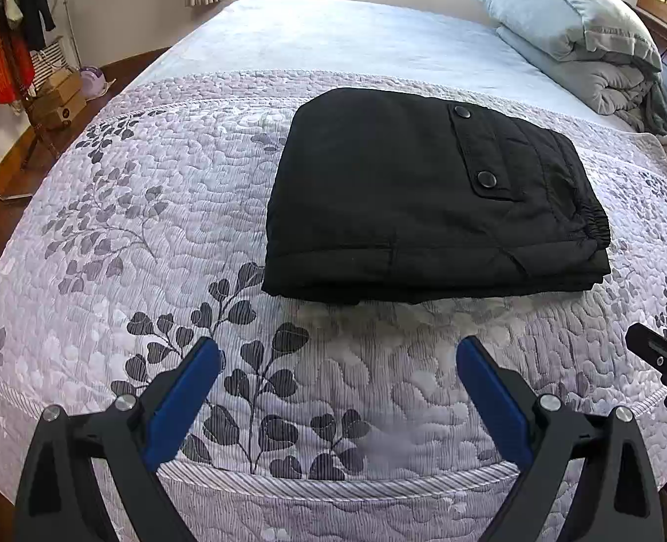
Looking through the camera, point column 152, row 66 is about 0.549 metres away.
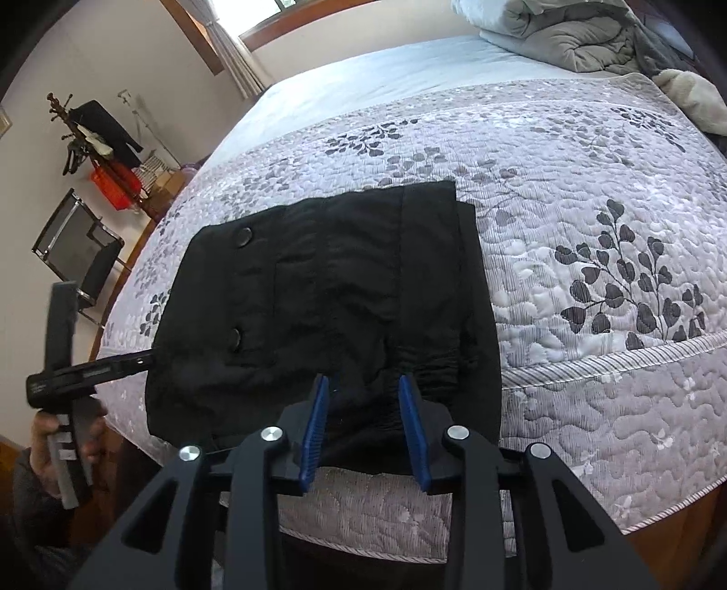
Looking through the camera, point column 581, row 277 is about 0.184 metres away.
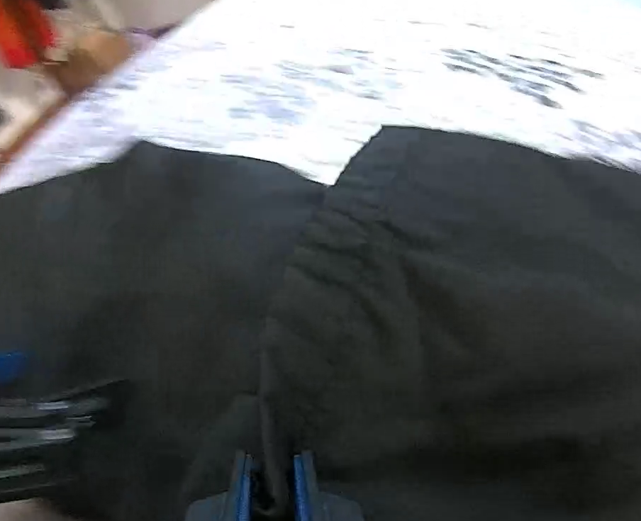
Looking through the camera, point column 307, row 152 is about 0.343 metres away.
